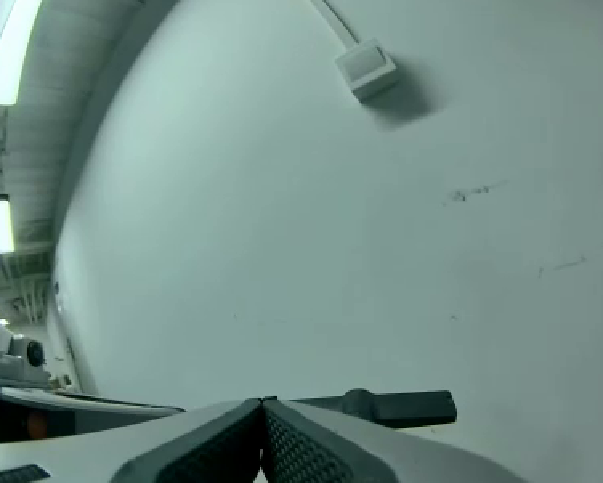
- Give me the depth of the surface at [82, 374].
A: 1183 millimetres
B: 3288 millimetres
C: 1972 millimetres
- C: 1972 millimetres
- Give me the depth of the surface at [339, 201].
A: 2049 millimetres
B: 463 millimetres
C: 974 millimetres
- B: 463 millimetres
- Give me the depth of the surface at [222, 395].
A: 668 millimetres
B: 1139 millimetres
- A: 668 millimetres
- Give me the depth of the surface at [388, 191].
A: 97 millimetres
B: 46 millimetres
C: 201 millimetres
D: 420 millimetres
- D: 420 millimetres
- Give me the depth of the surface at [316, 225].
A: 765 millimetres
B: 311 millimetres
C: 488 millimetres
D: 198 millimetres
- C: 488 millimetres
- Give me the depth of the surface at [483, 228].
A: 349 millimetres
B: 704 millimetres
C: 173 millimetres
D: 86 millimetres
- A: 349 millimetres
